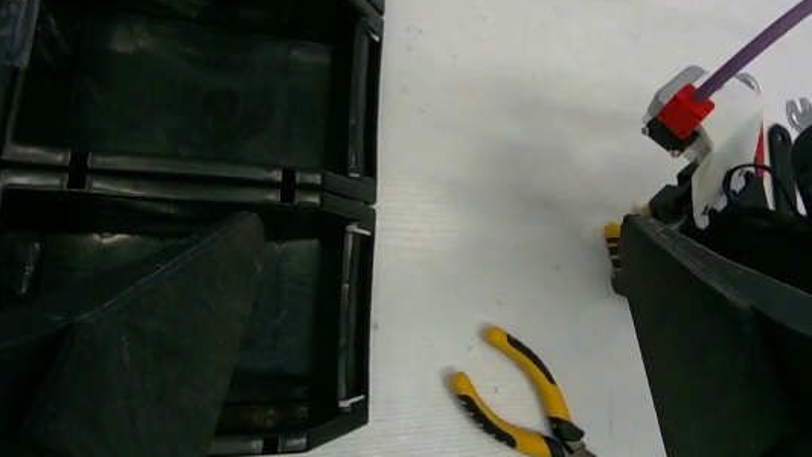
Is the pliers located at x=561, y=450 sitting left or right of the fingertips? Right.
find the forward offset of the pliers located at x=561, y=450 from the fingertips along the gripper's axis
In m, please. 0.013 m.
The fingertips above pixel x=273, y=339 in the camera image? Yes.
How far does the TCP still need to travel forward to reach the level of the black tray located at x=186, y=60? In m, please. 0.186 m.
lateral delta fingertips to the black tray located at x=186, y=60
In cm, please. 15.8 cm left.
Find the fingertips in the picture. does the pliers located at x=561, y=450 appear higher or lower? Lower.
